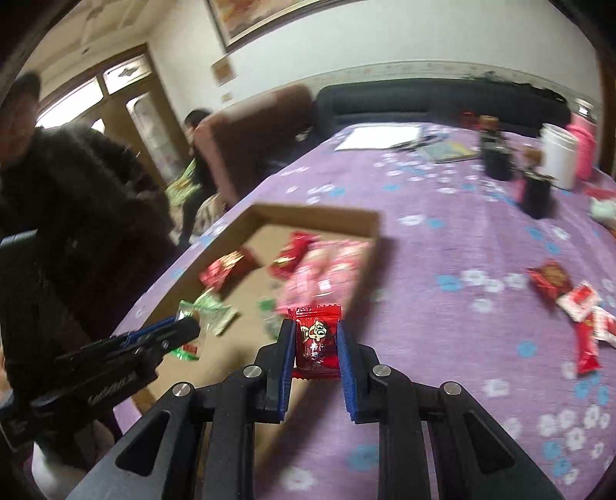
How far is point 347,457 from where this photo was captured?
124 mm

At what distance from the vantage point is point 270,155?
1337 millimetres

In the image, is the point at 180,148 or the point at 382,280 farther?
the point at 180,148

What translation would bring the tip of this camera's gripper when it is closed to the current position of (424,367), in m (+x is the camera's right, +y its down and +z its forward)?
(0.084, 0.043, 0.027)

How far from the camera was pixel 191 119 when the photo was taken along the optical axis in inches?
51.74

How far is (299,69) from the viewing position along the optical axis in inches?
55.24

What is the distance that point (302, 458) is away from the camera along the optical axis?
0.130 m

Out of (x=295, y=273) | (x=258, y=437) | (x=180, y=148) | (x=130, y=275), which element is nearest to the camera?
(x=258, y=437)

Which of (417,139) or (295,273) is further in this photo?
(417,139)

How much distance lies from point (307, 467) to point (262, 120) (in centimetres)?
156.2

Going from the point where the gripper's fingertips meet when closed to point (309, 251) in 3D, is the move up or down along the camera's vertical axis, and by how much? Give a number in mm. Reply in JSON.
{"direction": "up", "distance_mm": 52}

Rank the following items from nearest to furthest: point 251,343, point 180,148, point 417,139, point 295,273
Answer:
point 251,343, point 295,273, point 417,139, point 180,148

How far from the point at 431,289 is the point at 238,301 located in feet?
0.659

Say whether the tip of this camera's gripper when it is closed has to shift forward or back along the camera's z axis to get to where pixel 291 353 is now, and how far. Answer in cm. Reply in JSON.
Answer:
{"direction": "back", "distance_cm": 3.8}

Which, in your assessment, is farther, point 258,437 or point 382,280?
point 382,280

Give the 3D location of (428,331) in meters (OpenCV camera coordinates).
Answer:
(0.096, 0.056, 0.176)

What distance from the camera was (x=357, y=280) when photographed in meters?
0.192

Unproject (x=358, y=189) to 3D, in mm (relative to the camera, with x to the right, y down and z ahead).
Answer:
(70, -119, 355)

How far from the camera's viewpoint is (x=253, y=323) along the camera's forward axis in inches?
8.95

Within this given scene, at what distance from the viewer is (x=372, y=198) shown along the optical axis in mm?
329

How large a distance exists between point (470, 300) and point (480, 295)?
0.041 feet

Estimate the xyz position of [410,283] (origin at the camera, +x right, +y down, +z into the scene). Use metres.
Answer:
(0.093, 0.018, 0.215)

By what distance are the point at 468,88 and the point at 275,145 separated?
127.3 cm

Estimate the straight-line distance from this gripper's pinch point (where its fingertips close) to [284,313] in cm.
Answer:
9.2

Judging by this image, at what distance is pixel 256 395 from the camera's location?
0.227 ft

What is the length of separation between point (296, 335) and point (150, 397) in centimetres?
20.9

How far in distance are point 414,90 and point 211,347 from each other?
60.18 inches
